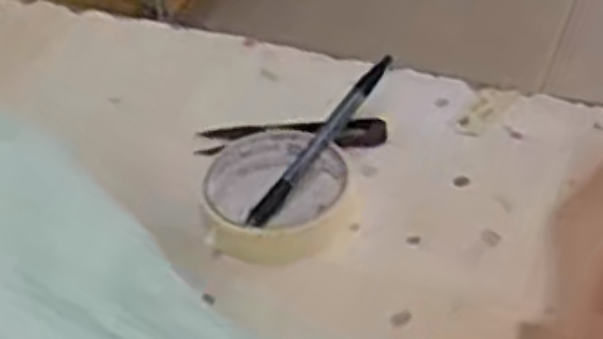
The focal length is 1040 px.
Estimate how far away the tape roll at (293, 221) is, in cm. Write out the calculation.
Edges: (201, 197), (350, 197)
Real size ≈ 8.6 cm
Size in pixels = 350 - 201 = 149 px
Depth = focal length · real size / size in pixels = 1040 · 8.6 / 149 = 60.0 cm
